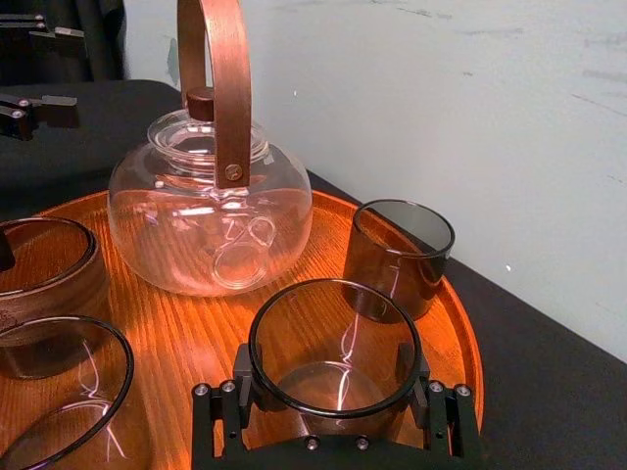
How far off is the surface at column 556, row 418 from whoever took this picture? No need to be exact.
Approximately 21 centimeters.
Tell me how far into the scene the surface at column 263, row 106 sits, measured from the camera. No need to be exact.
It's roughly 51 centimeters from the lens.
Which is more close to camera, the surface at column 534, row 76 or the surface at column 240, row 154?
The surface at column 240, row 154, by the look of it.
How far back from the lens is the surface at column 446, row 116? No need to be exact.
I'd say 31 centimeters.
Calculate the distance from the surface at column 263, row 106 to the surface at column 446, row 116. No need to be exact.
approx 27 centimeters
How long would a straight line from the surface at column 591, row 49 to the surface at column 556, row 418 be? No need to be exact.
Roughly 22 centimeters in a straight line.
What's the distance to the surface at column 591, row 49 from the camera position? No need to be exact.
Looks like 23 centimeters.
camera to the surface at column 261, row 330 distance pls
No need to be exact.
17 centimeters, roughly.
